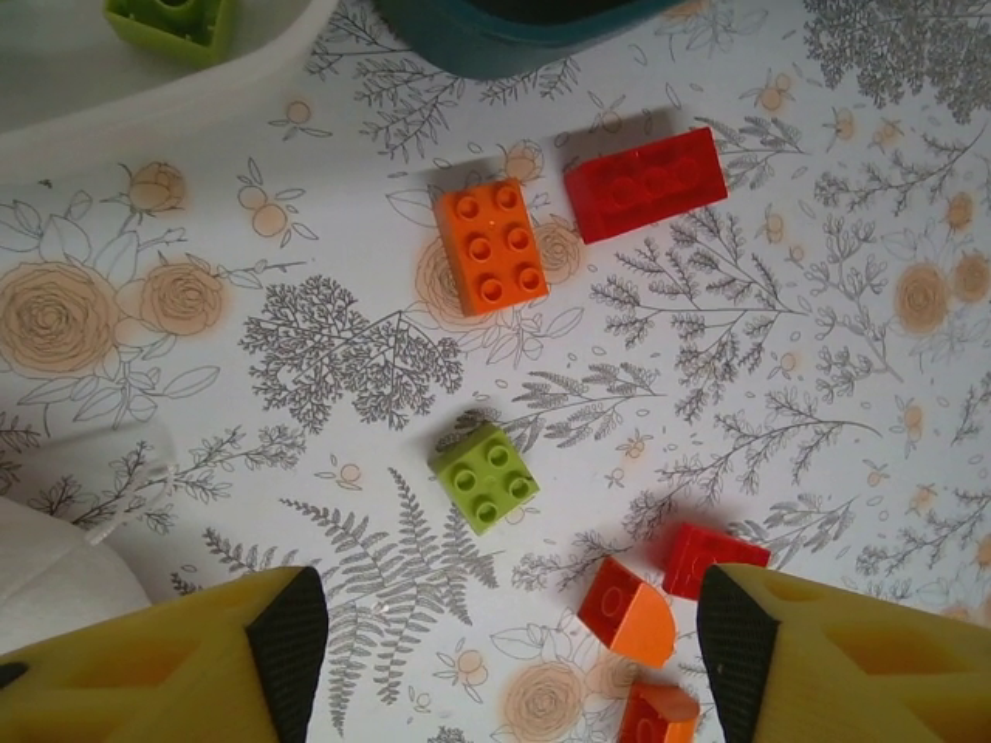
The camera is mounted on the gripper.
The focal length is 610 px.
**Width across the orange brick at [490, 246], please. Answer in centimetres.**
3.5 centimetres

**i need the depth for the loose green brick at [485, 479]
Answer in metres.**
0.238 metres

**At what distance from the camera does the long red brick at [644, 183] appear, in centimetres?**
24.8 centimetres

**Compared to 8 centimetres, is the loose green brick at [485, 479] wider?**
no

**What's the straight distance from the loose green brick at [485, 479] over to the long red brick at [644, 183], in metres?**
0.137 metres

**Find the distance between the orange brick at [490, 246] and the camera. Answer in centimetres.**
23.0 centimetres

